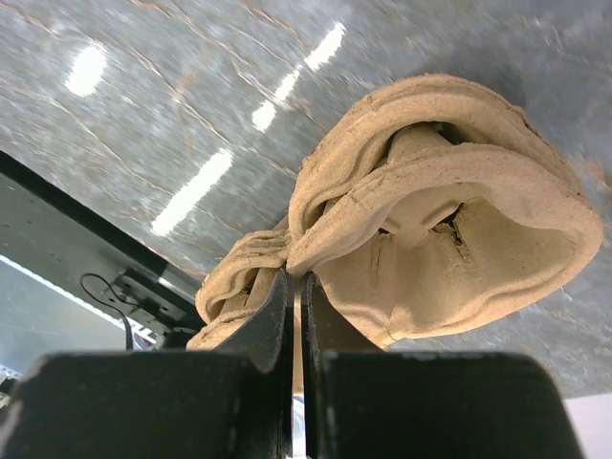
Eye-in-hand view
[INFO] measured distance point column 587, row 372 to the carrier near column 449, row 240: 0.23 m.
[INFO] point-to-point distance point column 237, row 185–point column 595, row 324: 0.27 m.
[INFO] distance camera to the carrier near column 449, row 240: 0.18 m.
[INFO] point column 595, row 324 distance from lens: 0.26 m.
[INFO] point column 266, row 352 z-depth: 0.08 m.
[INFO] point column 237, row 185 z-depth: 0.24 m.
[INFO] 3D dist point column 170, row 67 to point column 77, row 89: 0.06 m.
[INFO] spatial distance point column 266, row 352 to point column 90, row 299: 0.37 m.
